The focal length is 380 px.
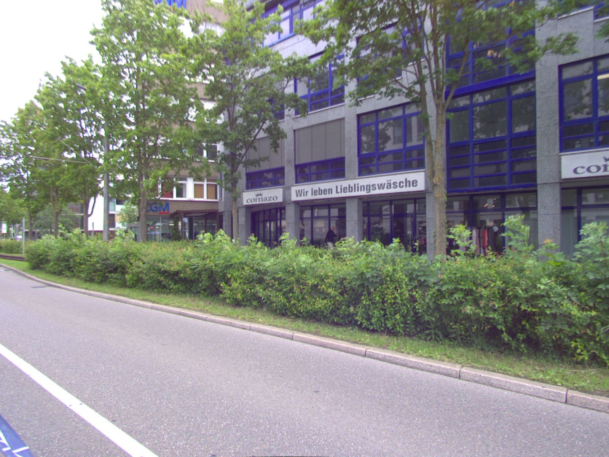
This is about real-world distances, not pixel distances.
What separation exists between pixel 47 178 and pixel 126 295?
2806 centimetres

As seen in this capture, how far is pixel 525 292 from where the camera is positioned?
424cm

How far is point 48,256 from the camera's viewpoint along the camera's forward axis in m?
14.8

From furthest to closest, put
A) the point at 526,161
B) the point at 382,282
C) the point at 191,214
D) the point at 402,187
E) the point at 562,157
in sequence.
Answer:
the point at 191,214 → the point at 402,187 → the point at 526,161 → the point at 562,157 → the point at 382,282

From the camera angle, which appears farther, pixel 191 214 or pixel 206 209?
pixel 206 209

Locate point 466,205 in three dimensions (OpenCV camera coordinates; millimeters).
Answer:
(8408, -1192, 20046)

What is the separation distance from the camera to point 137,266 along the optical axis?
32.1 ft

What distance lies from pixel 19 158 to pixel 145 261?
116 feet

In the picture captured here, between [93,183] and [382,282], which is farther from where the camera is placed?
[93,183]

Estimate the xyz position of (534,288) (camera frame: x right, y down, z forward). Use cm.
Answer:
(256, 65, 433)

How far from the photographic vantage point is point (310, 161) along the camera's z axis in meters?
18.9

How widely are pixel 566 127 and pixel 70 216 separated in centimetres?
6178

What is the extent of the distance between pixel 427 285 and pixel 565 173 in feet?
31.6

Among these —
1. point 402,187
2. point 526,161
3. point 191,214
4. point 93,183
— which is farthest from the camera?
point 191,214

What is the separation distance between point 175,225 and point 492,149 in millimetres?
20308

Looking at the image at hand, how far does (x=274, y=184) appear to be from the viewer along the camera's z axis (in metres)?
20.6

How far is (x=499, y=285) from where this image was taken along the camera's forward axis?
14.9 feet

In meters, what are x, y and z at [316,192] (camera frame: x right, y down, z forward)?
(0.57, -1.68, 18.34)

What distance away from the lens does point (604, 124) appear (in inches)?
471

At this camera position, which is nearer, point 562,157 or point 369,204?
point 562,157

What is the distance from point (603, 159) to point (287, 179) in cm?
1273

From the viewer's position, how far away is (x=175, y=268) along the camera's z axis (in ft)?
28.5

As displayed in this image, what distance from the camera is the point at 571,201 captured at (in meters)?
14.7
